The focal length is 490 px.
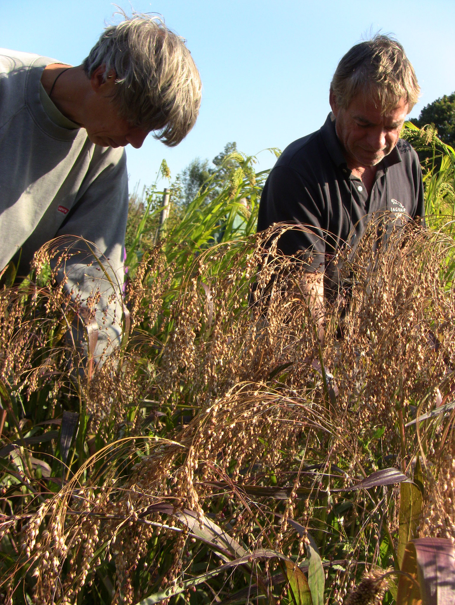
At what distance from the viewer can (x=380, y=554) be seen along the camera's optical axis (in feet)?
3.81

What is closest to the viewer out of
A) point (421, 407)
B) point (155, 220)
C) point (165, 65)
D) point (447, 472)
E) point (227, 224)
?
point (447, 472)

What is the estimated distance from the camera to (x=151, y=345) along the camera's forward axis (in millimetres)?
1871

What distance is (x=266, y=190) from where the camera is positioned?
8.69 ft

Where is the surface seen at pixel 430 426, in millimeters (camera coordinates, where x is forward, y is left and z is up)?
(899, -372, -228)

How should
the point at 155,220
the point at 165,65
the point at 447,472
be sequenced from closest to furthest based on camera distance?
1. the point at 447,472
2. the point at 165,65
3. the point at 155,220

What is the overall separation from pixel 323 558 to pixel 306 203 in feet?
5.62

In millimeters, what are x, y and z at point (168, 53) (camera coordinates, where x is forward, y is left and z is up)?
(1903, 230, 968)

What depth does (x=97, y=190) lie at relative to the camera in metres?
2.39

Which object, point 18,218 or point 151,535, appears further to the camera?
point 18,218

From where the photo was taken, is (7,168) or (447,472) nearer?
(447,472)

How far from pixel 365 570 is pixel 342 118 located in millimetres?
2214

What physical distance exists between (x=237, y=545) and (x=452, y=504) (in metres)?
0.44

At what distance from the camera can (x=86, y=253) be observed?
2264mm

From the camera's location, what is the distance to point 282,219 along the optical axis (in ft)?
8.09

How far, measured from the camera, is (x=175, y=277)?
3234mm

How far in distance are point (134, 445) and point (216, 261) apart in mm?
604

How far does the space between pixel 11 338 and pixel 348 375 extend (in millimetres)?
1148

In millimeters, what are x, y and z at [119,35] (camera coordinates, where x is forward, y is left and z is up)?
(1947, 429, 1060)

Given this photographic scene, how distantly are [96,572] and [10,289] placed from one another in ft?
3.29

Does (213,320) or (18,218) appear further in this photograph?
(18,218)

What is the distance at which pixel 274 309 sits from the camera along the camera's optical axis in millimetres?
1357

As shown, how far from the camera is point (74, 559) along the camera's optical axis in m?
0.87
